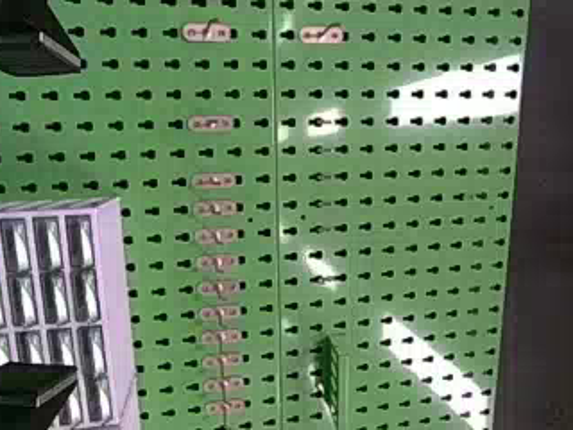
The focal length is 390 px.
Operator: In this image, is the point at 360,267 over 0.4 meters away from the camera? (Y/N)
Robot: Y
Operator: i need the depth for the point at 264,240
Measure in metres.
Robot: 0.721 meters
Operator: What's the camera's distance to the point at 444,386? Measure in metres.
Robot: 0.857 meters
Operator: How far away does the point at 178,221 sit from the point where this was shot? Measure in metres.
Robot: 0.682 meters
